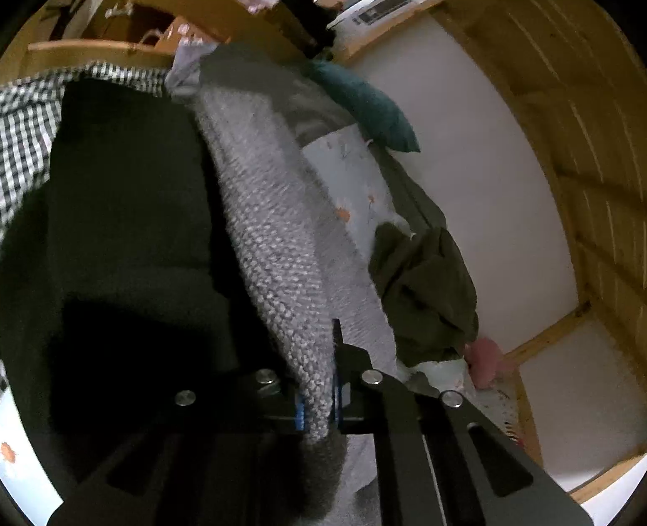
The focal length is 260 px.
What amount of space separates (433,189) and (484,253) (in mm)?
410

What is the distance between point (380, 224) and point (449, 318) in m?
0.207

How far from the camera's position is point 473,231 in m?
1.031

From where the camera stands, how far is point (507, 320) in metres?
1.174

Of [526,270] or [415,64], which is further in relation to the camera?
[526,270]

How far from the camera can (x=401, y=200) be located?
28.02 inches

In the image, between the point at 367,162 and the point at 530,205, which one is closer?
the point at 367,162

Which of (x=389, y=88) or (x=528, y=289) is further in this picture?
(x=528, y=289)

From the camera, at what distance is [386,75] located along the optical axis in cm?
81.2

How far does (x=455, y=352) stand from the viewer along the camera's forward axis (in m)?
0.452

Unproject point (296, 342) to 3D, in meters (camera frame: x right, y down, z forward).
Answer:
(-0.009, 0.028, 0.085)

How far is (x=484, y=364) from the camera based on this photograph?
36.71 inches

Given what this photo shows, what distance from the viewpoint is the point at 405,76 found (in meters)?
0.799

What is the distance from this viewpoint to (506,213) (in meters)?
0.939

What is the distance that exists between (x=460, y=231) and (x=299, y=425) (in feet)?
3.904

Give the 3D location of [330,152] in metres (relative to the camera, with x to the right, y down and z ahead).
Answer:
(0.012, -0.184, 0.400)

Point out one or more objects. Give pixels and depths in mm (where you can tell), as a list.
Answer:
- checked cloth (20,124)
- teal pillow (365,102): 580 mm
- black garment (124,223)
- pink plush toy (483,361): 946 mm
- dark olive garment (423,291): 392 mm

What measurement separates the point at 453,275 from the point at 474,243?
30.75 inches
